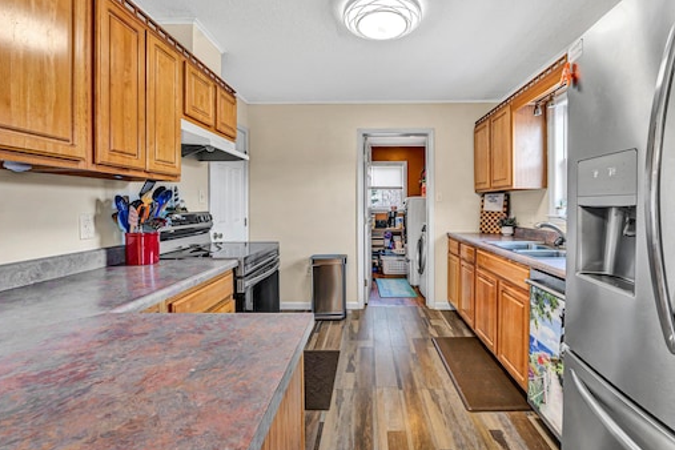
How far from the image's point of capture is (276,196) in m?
4.21

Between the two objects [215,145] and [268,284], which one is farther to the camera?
[268,284]

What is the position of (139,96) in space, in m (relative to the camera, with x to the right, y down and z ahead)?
(-0.94, -0.62, 1.77)

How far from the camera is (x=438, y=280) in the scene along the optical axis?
4.05 m

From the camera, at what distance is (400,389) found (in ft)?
7.81

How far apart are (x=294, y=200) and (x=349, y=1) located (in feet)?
8.05

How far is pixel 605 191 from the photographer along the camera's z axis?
0.95 metres

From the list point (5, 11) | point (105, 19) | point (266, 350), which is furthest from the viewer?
point (105, 19)

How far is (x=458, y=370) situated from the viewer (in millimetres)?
2575

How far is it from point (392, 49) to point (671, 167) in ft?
7.69

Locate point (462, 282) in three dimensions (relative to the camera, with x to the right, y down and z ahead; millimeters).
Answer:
(1244, 566, 3447)

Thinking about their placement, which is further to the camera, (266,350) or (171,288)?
(171,288)

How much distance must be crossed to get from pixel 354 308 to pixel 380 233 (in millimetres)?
2468

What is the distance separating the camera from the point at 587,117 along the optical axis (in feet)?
3.36

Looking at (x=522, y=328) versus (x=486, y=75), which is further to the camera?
(x=486, y=75)

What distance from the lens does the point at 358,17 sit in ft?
6.93

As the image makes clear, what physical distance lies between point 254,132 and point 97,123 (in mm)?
2743

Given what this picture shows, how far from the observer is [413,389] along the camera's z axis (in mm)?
2372

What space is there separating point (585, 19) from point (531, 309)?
6.08ft

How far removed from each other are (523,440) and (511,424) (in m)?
0.13

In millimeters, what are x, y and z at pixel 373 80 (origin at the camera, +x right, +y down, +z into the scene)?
(356, -1390, 3347)

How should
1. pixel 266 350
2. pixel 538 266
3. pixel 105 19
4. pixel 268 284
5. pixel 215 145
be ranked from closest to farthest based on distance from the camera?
1. pixel 266 350
2. pixel 105 19
3. pixel 538 266
4. pixel 215 145
5. pixel 268 284

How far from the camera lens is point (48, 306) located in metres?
1.27
